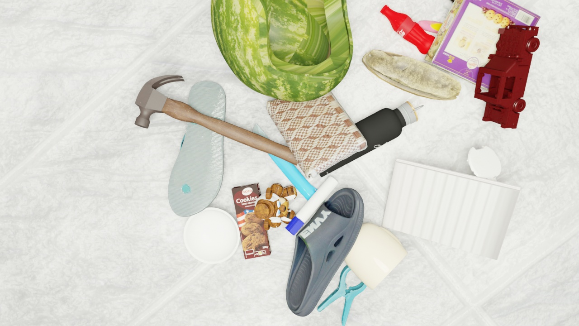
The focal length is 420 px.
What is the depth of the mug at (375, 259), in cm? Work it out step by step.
Edges: (392, 233), (354, 273)
Actual size across the line of sight ≈ 10.4 cm
Size in pixels = √((392 − 354)² + (273 − 233)²) = 55 px
Distance from the camera = focal length × actual size / size in pixels = 420 × 10.4 / 55 = 79.4 cm
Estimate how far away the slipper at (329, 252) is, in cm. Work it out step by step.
Edges: (357, 192), (287, 304)
Actual size across the line of sight ≈ 24.7 cm
Size in pixels = √((357 − 287)² + (304 − 192)²) = 132 px
Distance from the camera = focal length × actual size / size in pixels = 420 × 24.7 / 132 = 78.6 cm
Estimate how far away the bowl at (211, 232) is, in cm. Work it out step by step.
Edges: (183, 237), (240, 237)
Actual size across the line of sight ≈ 11.3 cm
Size in pixels = 240 − 183 = 57 px
Distance from the camera = focal length × actual size / size in pixels = 420 × 11.3 / 57 = 83.3 cm
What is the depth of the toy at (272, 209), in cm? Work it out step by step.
Edges: (275, 183), (275, 227)
Actual size across the line of sight ≈ 8.4 cm
Size in pixels = 227 − 183 = 44 px
Distance from the camera = focal length × actual size / size in pixels = 420 × 8.4 / 44 = 80.2 cm
